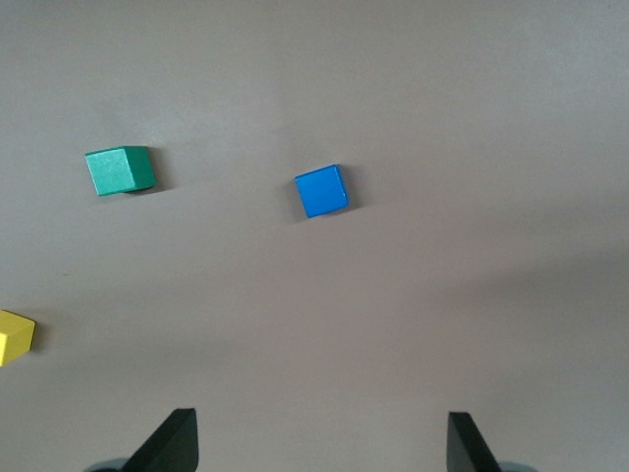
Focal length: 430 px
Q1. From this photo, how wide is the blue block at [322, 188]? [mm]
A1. 53

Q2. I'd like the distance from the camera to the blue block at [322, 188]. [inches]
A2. 19.5

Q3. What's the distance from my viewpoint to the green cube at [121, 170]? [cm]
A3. 48.7

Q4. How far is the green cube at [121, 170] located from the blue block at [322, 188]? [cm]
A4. 23.1

